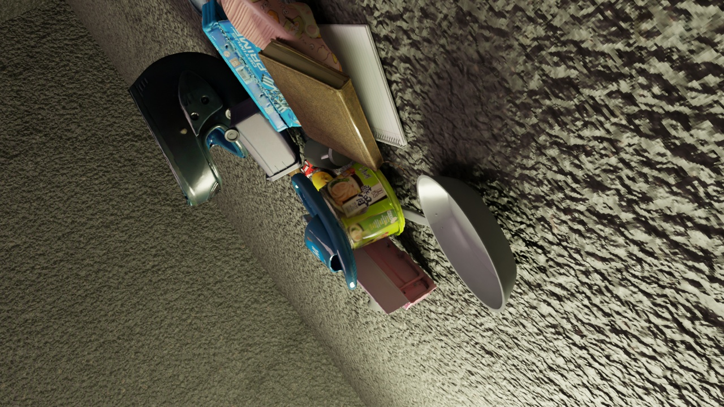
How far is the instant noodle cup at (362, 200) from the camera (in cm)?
86.5
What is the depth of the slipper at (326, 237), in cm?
82.4
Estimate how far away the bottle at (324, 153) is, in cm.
91.9
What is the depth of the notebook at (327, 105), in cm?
74.1
